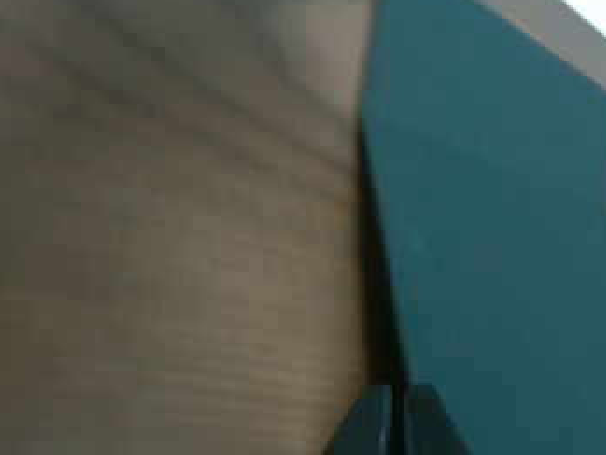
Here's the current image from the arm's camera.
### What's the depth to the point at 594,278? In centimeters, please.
29.6

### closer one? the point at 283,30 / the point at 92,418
point at 92,418

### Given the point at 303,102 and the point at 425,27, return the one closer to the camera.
point at 303,102

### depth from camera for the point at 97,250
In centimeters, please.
17.3

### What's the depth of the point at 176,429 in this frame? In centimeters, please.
18.4

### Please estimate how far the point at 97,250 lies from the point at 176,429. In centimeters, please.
6.0

